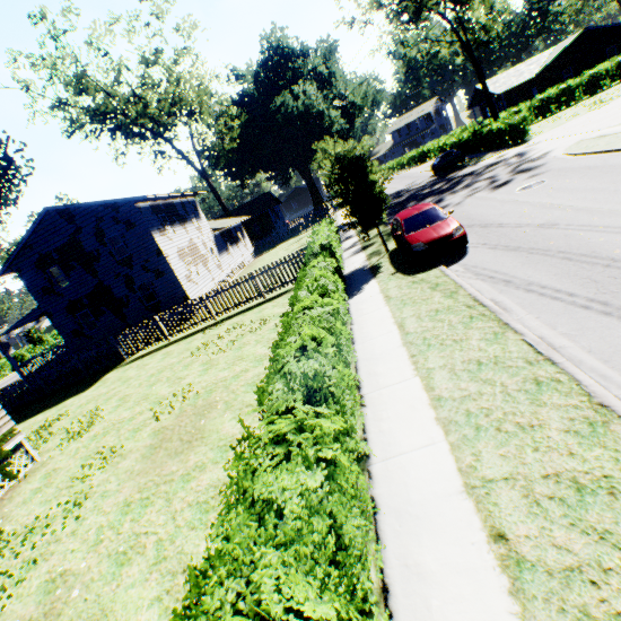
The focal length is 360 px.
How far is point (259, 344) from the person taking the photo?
1294 centimetres

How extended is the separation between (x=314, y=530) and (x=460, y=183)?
1042 inches

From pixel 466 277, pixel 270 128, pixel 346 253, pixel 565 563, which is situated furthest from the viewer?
pixel 270 128

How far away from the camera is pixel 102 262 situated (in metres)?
23.6

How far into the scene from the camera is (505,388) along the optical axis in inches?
218

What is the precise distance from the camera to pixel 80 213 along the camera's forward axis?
890 inches

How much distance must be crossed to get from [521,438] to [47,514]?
1009cm

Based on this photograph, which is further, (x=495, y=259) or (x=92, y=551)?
(x=495, y=259)

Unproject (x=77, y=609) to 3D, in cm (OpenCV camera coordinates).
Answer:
(-352, 449, 555)

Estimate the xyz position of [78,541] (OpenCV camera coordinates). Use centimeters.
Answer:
(-452, 447, 711)

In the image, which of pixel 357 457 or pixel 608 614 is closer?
pixel 608 614

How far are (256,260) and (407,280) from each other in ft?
97.2

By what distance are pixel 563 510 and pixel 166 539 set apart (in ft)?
18.7

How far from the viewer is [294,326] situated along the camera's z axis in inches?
273

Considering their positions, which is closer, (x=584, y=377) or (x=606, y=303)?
(x=584, y=377)

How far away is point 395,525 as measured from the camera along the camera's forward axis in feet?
14.4

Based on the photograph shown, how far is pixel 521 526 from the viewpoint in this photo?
148 inches

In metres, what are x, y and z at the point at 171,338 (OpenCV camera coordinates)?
(-8.30, 1.60, 21.40)

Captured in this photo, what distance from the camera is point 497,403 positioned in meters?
5.36

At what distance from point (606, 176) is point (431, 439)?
1286 cm

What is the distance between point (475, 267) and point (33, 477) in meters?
14.9

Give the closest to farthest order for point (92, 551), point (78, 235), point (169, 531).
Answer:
1. point (169, 531)
2. point (92, 551)
3. point (78, 235)

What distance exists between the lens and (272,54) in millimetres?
53688
